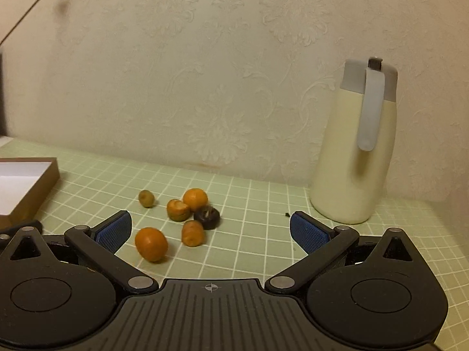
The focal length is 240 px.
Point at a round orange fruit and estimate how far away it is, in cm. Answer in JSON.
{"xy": [194, 197], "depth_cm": 37.1}
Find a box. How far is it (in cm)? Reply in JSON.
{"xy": [16, 185], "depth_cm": 38.3}
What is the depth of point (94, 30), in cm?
47.9
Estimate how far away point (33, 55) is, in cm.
53.6
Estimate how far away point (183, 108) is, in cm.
50.2
